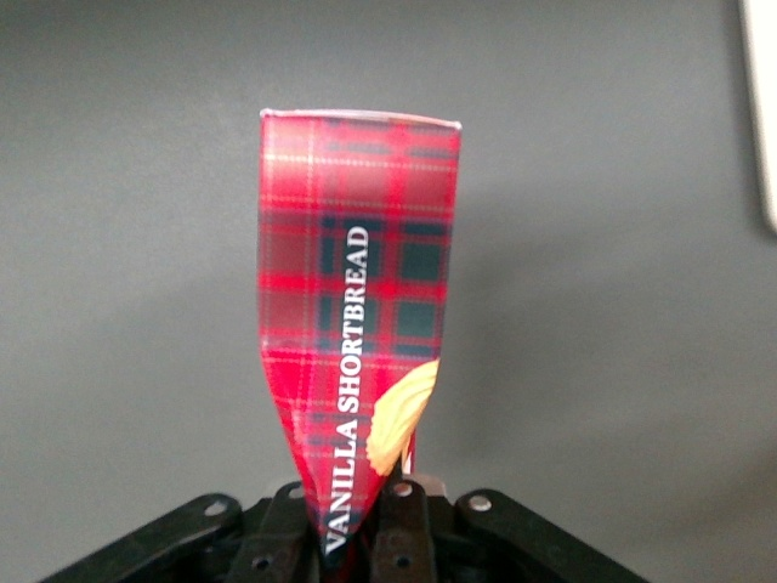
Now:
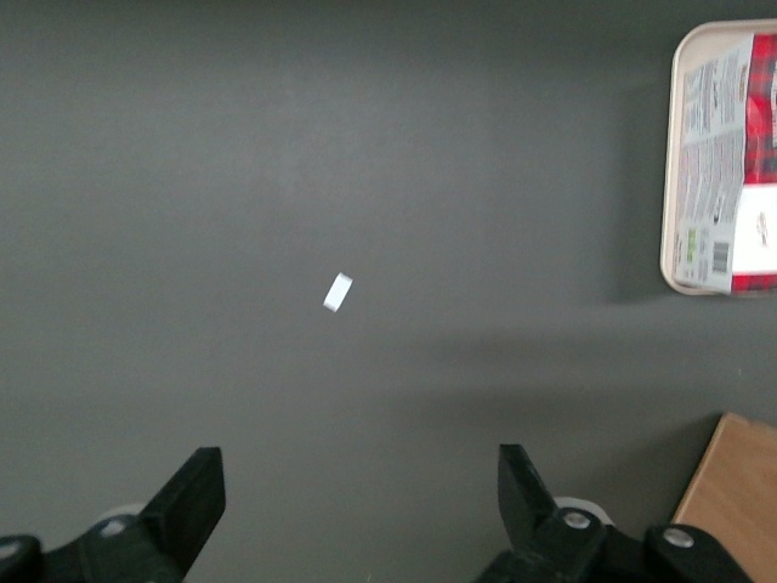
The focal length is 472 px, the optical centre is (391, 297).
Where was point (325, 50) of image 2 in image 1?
[260, 47]
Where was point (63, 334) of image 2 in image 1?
[30, 511]
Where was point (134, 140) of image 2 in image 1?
[37, 241]
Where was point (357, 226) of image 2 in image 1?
hidden
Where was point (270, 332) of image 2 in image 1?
hidden
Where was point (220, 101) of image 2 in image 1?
[137, 157]
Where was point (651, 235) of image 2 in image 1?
[748, 177]
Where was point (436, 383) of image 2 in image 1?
[519, 434]
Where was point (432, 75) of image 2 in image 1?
[415, 44]
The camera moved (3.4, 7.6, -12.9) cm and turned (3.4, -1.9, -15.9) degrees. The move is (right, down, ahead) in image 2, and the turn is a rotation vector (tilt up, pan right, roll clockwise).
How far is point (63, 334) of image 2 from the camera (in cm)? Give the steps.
Match in image 1: (30, 511)
Lens distortion: small
Without the rotation = (30, 511) rotated by (-3.4, 1.9, 15.9) degrees = (-1, 433)
Shift in y = 433 - 334 = 99 px
Pixels from centre = 433 - 297 = 136 px
Depth = (focal length × move down - pixels from centre × move ahead) / shift = (472 × 7.6 - 136 × (-12.9)) / 99 = (3587.2 - (-1754.4)) / 99 = 5341.6 / 99 = 54.0 cm
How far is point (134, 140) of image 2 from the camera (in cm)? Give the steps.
Match in image 1: (37, 241)
Lens distortion: small
Without the rotation = (37, 241) rotated by (-3.4, 1.9, 15.9) degrees = (88, 181)
Shift in x = 88 - 134 = -46 px
Pixels from centre = 88 - 391 = -303 px
Depth = (focal length × move right - pixels from centre × move ahead) / shift = (472 × 3.4 - (-303) × (-12.9)) / (-46) = (1604.8 - 3908.7) / (-46) = -2303.9 / (-46) = 50.1 cm
